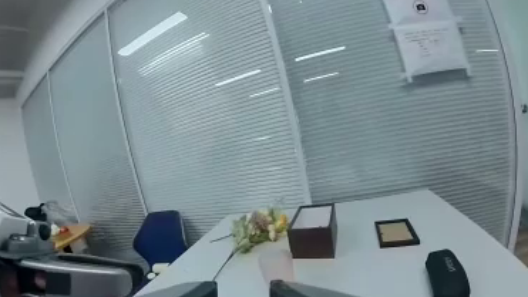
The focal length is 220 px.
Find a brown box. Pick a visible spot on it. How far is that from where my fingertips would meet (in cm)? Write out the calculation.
Where the fingertips would meet: pixel (226, 278), depth ≈ 10.7 cm
Brown box: pixel (306, 242), depth ≈ 57.5 cm
Forward = object depth - fingertip depth = 57.5 - 10.7 = 46.8 cm
Right of the fingertips ≈ 19.3 cm
Down from the fingertips ≈ 12.8 cm
Straight-line distance = √(forward² + right² + down²) = √(46.8² + 19.3² + 12.8²) = 52.2 cm
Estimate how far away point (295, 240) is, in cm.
58.8
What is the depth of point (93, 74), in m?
1.463
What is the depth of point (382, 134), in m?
0.847
